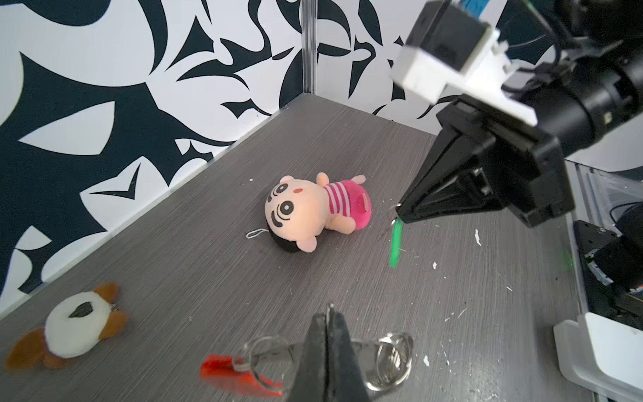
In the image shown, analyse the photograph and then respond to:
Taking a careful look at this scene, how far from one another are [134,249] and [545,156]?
528mm

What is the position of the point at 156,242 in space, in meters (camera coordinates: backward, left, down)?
(-0.415, 0.282, 0.066)

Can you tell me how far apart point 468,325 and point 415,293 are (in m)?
0.079

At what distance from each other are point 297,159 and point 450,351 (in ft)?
1.436

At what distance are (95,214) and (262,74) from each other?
466 millimetres

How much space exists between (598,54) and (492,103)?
70 mm

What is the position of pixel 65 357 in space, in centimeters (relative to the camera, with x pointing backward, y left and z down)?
(-29.3, 30.1, 17.2)

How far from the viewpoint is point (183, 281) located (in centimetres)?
37.5

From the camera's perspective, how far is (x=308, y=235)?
0.363 metres

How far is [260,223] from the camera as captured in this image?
0.447 meters

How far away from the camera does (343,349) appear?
74mm

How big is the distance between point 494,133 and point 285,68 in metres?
0.675

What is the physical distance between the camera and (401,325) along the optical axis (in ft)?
1.124

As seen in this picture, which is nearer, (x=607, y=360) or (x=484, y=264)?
(x=607, y=360)

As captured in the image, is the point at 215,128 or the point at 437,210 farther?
the point at 215,128

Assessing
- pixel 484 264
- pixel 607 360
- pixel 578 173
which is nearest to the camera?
pixel 607 360

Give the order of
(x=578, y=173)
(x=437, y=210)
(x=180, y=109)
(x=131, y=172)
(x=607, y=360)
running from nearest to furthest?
(x=437, y=210), (x=607, y=360), (x=131, y=172), (x=180, y=109), (x=578, y=173)

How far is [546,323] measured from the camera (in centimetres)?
34.9

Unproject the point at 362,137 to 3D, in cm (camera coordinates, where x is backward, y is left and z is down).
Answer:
(-63.3, -11.3, -16.1)

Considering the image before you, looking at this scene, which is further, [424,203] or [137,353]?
[137,353]

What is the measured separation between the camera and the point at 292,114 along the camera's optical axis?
2.282 feet

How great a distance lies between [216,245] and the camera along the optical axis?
0.416m

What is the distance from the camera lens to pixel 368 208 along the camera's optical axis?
0.410 metres
